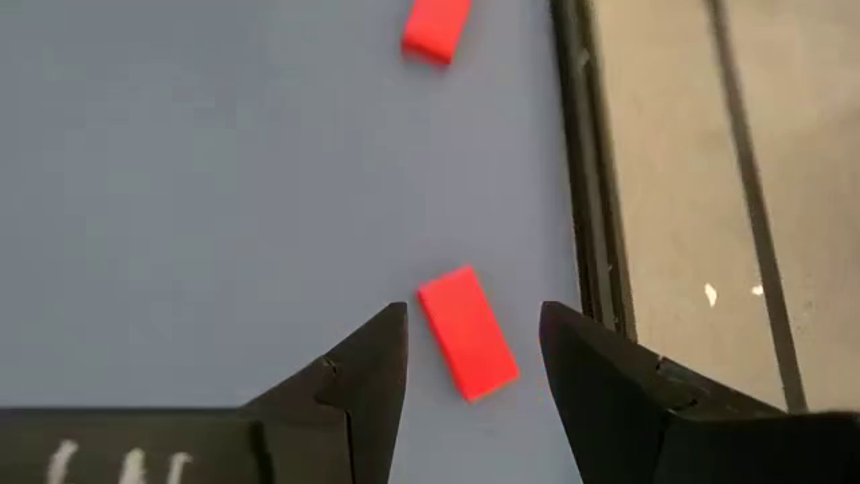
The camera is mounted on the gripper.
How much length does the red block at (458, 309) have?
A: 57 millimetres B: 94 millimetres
A
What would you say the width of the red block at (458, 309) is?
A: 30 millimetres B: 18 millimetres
A
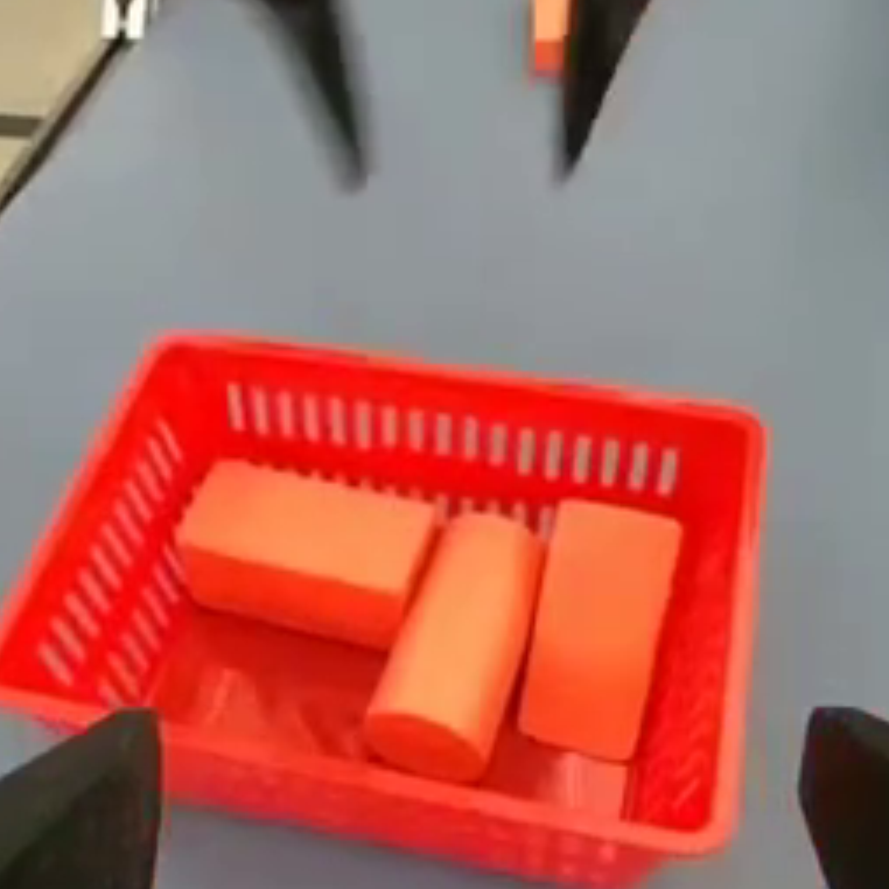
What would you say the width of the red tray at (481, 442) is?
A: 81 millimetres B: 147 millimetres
B
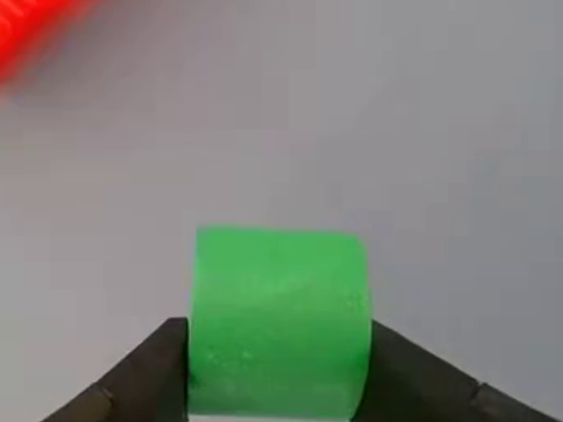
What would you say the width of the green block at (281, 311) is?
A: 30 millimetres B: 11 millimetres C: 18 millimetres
A
